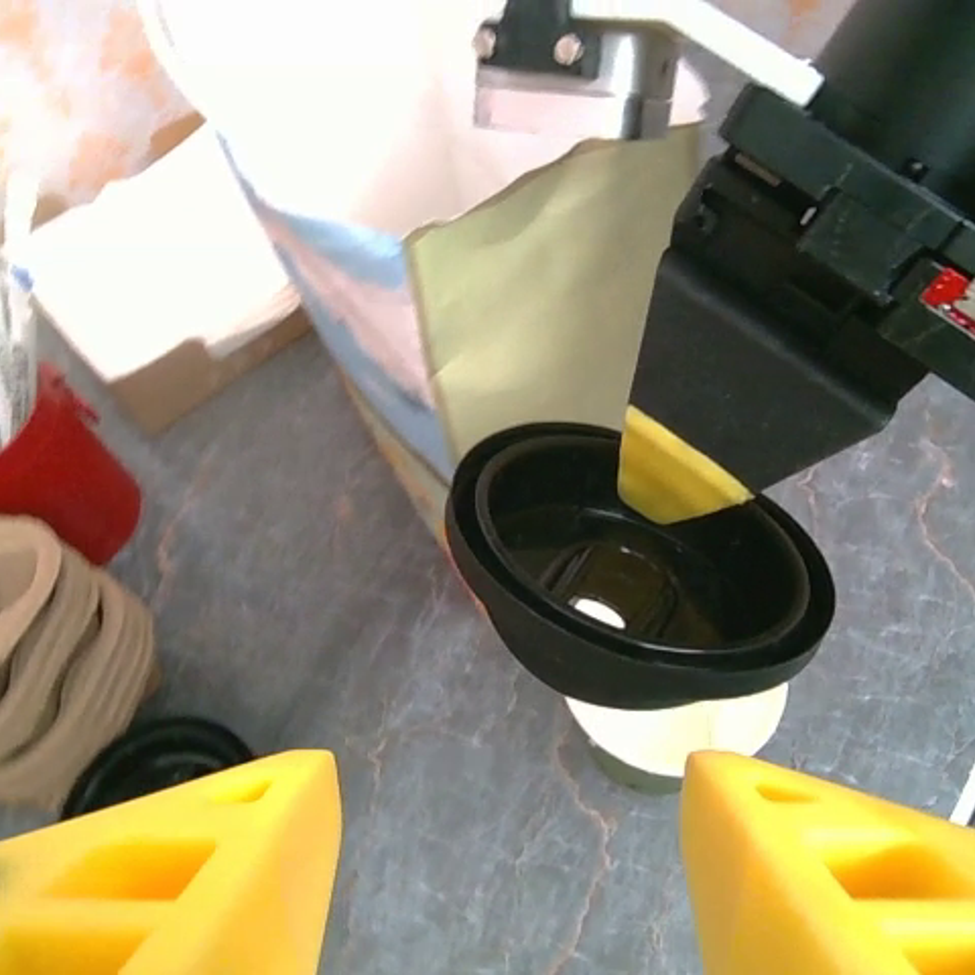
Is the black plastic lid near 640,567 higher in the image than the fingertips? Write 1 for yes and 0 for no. 1.
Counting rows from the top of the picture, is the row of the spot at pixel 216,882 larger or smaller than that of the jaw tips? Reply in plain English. The row number is larger for the spot at pixel 216,882.
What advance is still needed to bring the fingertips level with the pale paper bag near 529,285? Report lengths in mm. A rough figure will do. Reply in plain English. 198 mm along the approach axis.
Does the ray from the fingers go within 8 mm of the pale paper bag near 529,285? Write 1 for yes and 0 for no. 0
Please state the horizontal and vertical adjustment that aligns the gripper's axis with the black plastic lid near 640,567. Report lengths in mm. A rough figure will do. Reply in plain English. Shift 35 mm right and 38 mm down.
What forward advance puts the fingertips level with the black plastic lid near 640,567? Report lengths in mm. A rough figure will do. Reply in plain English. Something like 112 mm.
